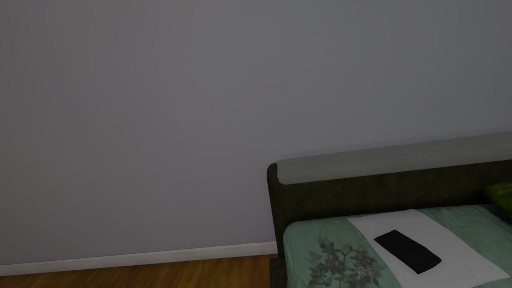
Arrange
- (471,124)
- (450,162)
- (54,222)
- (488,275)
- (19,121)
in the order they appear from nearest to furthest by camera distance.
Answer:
(488,275) → (450,162) → (471,124) → (19,121) → (54,222)

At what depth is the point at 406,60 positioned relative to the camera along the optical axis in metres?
0.85

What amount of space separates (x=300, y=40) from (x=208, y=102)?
0.52 meters

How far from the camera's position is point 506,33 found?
802 mm

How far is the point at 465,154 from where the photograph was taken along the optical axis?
2.588 feet

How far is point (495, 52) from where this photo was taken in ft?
2.71

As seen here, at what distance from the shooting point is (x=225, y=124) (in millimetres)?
980

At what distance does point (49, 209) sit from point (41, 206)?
0.05 metres

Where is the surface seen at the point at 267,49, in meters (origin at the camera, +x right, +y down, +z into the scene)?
(0.053, -0.432, 0.854)

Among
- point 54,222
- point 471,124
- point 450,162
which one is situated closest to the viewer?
point 450,162

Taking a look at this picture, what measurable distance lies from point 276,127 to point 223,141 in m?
0.29

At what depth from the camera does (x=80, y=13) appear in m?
0.83

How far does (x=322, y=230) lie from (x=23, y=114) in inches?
64.15

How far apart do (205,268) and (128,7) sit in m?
1.50

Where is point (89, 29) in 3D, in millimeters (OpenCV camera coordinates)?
(-759, -522, 851)

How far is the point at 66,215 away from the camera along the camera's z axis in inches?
48.27

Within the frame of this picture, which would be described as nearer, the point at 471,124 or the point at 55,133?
the point at 471,124

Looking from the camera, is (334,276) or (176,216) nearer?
(334,276)

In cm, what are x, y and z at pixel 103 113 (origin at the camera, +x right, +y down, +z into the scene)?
(-80.3, -16.1, 98.3)

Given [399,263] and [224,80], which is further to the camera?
[224,80]

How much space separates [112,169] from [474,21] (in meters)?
1.92

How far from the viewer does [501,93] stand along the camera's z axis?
2.899 ft

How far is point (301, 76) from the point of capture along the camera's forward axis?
888 mm
